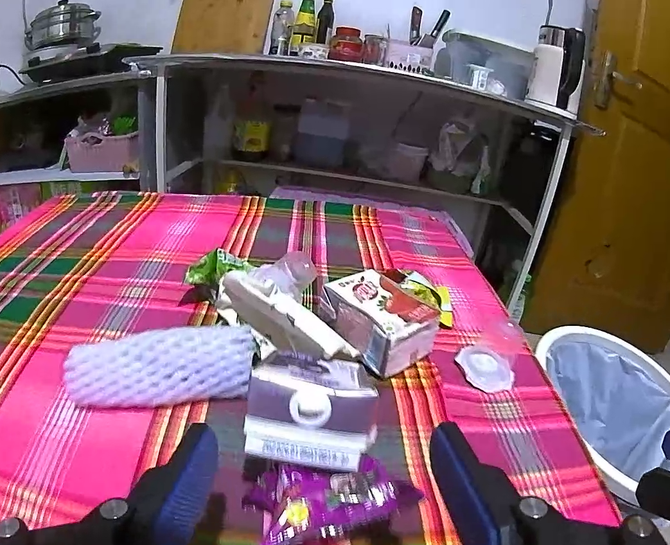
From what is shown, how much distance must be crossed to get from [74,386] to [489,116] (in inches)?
53.95

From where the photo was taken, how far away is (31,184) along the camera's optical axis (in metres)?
0.955

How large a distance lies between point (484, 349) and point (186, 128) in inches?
42.38

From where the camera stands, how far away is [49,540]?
5.4 cm

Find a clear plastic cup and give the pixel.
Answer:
[296,271]

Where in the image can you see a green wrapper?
(216, 268)

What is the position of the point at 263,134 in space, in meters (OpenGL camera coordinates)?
(-0.219, 0.435, -1.164)

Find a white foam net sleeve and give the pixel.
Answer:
(161,367)

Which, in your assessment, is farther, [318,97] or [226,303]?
[318,97]

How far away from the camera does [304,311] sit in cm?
25.2

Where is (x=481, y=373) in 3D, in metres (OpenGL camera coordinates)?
(0.107, -0.071, -0.266)

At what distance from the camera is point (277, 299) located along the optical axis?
25.4 cm

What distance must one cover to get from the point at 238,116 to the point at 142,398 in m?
1.112

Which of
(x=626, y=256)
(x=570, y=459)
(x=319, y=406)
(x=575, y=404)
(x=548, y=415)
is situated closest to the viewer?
(x=319, y=406)

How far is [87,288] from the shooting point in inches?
11.71

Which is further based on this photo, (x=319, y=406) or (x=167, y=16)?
(x=167, y=16)

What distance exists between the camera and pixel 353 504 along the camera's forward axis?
0.425ft

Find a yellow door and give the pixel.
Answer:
(665, 101)

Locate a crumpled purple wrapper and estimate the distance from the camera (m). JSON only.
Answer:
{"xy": [325, 502], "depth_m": 0.130}

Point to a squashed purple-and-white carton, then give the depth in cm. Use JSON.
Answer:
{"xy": [309, 412], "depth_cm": 14.1}

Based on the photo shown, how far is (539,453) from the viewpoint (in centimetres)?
20.3

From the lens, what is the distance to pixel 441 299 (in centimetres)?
31.8

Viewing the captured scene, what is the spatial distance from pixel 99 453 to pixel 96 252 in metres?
0.253
